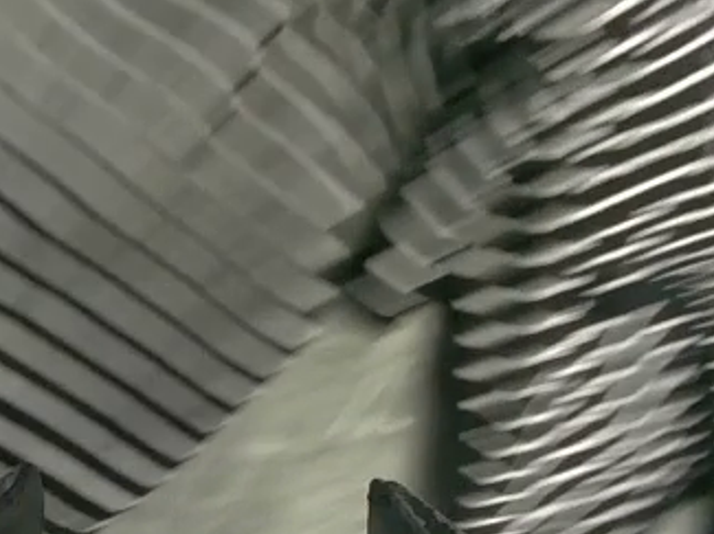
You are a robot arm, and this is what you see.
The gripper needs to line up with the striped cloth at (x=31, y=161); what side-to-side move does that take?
43 millimeters left
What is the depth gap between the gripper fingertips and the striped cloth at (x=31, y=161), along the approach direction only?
85 millimeters
